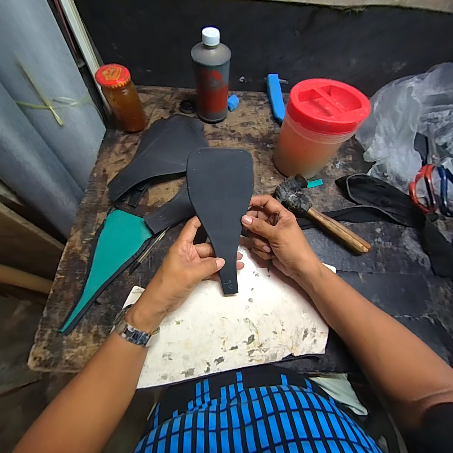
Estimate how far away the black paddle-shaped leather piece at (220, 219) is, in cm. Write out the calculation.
Opposite edges: (225, 147), (225, 295)
Actual span parallel to the image plane ≈ 20.9 cm
Span in pixels = 295 - 147 = 148 px
Focal length ≈ 190 px
Distance from the camera = focal length × actual span / span in pixels = 190 × 20.9 / 148 = 26.8 cm
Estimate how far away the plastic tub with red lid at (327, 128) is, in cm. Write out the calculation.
Opposite edges: (346, 83), (279, 171)
Actual span parallel to the image plane ≈ 20.9 cm
Span in pixels = √((346 - 279)² + (171 - 83)²) = 111 px
Distance from the camera = focal length × actual span / span in pixels = 190 × 20.9 / 111 = 35.8 cm
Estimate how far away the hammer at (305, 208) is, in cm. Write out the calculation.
Opposite edges: (286, 178), (362, 254)
Actual span parallel to the image plane ≈ 20.6 cm
Span in pixels = √((362 - 286)² + (254 - 178)²) = 107 px
Distance from the camera = focal length × actual span / span in pixels = 190 × 20.6 / 107 = 36.6 cm
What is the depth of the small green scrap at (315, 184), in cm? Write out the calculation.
Opposite edges: (307, 185), (323, 181)
Actual span parallel to the image plane ≈ 3.5 cm
Span in pixels = √((323 - 307)² + (185 - 181)²) = 16 px
Distance from the camera = focal length × actual span / span in pixels = 190 × 3.5 / 16 = 41.6 cm
